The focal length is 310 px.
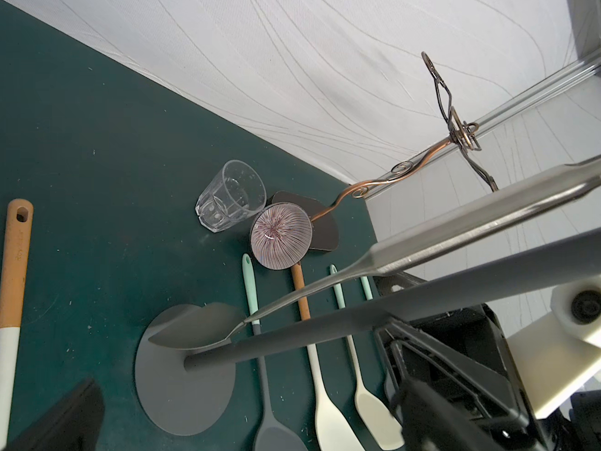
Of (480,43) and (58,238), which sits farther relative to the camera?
(480,43)

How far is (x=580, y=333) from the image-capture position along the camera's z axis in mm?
207

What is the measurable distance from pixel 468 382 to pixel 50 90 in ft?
1.728

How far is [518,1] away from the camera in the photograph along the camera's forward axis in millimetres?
584

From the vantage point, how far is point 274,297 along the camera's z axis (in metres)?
0.529

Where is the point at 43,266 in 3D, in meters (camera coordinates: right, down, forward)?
(-0.269, 0.040, 0.285)

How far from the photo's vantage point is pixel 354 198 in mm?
937

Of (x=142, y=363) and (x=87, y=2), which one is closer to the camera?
(x=142, y=363)

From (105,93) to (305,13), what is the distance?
0.338 m

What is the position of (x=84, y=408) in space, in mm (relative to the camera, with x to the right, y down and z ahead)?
(-60, 48, 78)

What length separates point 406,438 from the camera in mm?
103

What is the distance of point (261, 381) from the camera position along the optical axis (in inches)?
17.16

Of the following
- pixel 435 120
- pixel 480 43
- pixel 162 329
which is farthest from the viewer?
pixel 435 120

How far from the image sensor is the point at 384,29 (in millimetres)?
567

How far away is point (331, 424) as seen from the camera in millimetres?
492

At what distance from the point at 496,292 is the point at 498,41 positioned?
0.647 m

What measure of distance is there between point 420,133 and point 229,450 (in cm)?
77.9

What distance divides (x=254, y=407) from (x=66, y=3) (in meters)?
0.576

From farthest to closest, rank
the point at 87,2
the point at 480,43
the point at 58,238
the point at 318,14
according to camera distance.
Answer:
the point at 480,43 → the point at 318,14 → the point at 87,2 → the point at 58,238

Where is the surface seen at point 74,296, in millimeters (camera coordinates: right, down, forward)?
(-242, 72, 297)

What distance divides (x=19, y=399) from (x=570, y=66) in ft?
3.466

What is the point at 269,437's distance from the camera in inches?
16.14

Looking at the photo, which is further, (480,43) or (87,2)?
(480,43)
